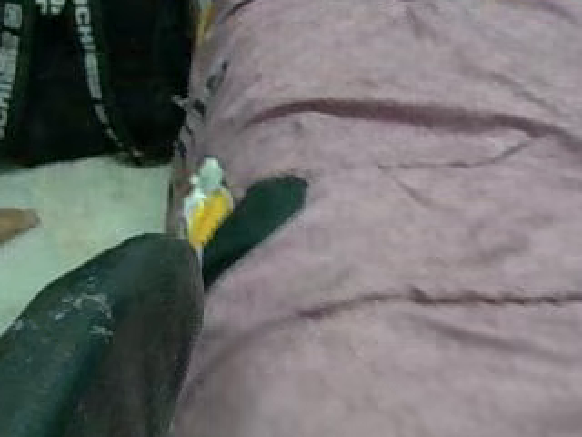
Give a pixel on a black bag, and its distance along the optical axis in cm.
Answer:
[51, 46], 106.7 cm

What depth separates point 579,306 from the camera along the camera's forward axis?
0.363 metres

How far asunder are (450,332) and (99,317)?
0.295 m

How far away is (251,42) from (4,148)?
2.007ft

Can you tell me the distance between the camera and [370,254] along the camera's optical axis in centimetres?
39.7

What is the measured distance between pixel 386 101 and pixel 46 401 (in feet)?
1.536

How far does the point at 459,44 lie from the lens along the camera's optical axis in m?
0.603

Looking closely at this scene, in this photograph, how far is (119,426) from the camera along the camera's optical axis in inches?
2.94

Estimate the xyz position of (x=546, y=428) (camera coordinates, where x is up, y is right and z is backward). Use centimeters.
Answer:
(-9.1, 11.0, -30.5)

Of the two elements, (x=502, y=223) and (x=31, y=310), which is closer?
(x=31, y=310)

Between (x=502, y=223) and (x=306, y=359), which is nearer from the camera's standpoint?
(x=306, y=359)

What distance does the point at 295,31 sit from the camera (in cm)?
63.0

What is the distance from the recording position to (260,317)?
0.378m

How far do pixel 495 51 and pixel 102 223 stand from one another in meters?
0.672

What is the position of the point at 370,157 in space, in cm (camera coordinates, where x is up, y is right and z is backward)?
(4.0, 5.2, -48.0)

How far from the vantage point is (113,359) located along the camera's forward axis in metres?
0.073

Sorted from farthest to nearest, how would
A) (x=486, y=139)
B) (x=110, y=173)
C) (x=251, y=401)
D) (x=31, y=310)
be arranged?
1. (x=110, y=173)
2. (x=486, y=139)
3. (x=251, y=401)
4. (x=31, y=310)

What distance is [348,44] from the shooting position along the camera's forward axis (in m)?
0.603
